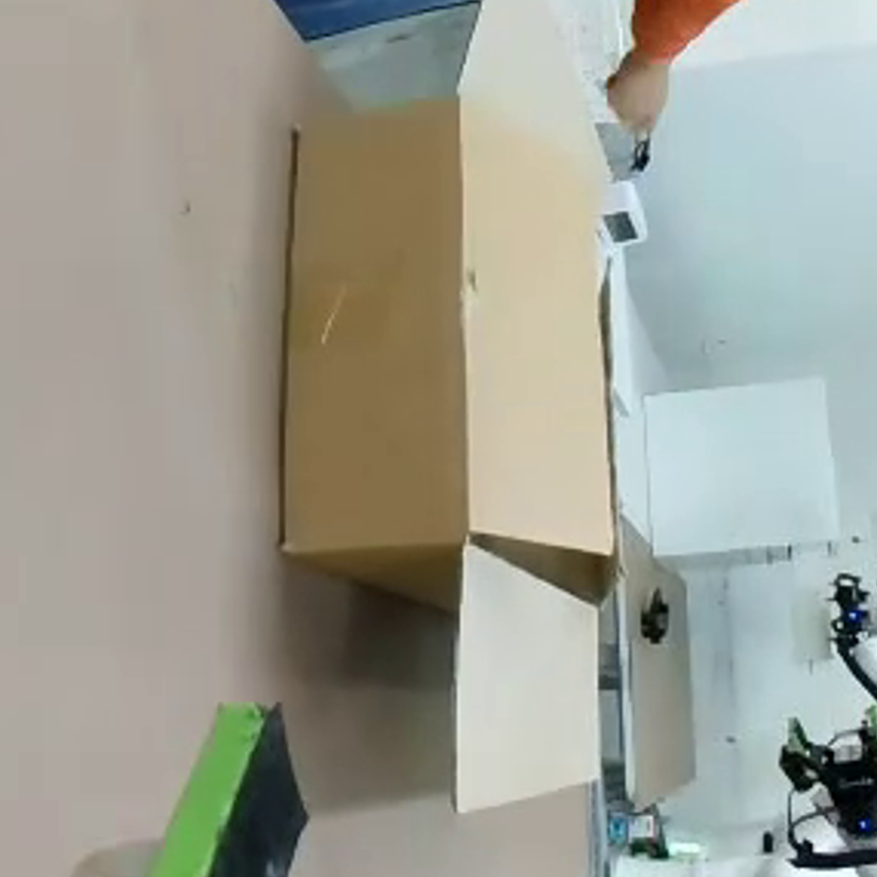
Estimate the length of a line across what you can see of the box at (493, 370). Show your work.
Real size ≈ 18.5 cm
Edge pixels: (286, 376), (605, 368)
Size in the image = √((605 - 286)² + (376 - 368)²) = 319 px
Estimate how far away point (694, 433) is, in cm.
256.9
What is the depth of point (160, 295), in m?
0.469
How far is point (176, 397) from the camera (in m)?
0.475
